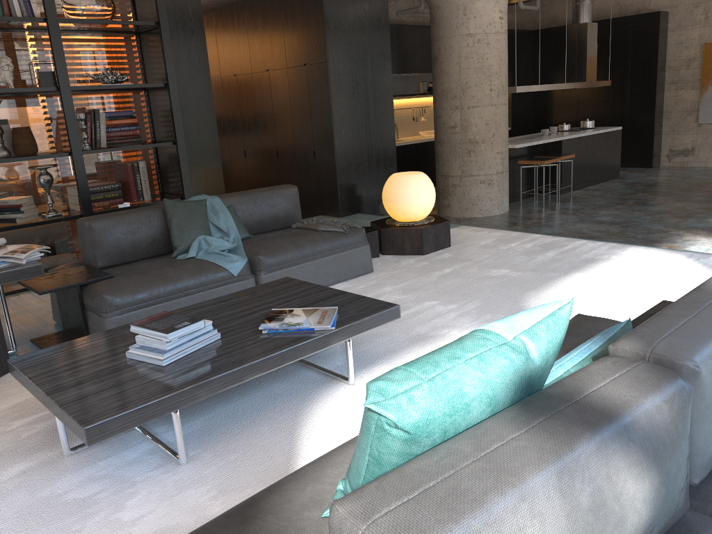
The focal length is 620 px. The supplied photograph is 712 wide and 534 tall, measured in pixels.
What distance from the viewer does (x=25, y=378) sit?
2447mm

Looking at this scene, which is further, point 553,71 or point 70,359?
point 553,71

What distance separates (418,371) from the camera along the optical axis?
3.78 ft

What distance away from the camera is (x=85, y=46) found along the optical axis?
552cm

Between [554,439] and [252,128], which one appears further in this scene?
[252,128]

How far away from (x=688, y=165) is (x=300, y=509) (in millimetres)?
13326

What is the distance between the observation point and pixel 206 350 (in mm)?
2567

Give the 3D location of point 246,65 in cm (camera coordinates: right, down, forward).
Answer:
(-138, -254, 778)

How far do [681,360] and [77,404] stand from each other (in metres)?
1.89

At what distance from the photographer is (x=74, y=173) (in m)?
5.05

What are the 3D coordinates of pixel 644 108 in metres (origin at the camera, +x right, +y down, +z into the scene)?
(5.85, -3.22, 12.48)

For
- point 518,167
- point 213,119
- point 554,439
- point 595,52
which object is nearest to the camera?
point 554,439

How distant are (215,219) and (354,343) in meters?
1.52

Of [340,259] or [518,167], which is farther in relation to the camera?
[518,167]

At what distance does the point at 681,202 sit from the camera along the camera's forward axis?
8912 mm

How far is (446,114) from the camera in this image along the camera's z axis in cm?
876

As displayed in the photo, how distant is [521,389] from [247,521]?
672 millimetres

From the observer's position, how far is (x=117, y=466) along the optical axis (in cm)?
231

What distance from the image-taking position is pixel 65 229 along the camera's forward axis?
5619 mm

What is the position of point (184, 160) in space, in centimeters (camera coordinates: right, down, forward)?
(-157, -97, 566)

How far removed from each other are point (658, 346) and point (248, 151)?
7.31 meters

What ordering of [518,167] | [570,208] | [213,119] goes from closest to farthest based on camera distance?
1. [213,119]
2. [570,208]
3. [518,167]

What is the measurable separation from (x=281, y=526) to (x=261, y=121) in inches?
275
